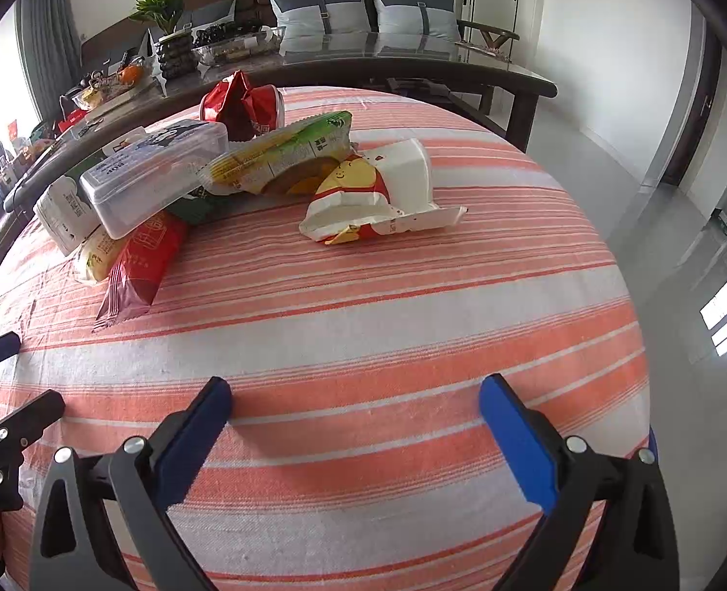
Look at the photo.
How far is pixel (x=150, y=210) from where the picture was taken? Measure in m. 0.126 meters
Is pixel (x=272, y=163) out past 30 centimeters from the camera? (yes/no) no
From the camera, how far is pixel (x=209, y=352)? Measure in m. 0.118 meters
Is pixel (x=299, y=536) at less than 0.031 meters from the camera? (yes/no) no
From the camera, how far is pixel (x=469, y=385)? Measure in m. 0.111 meters
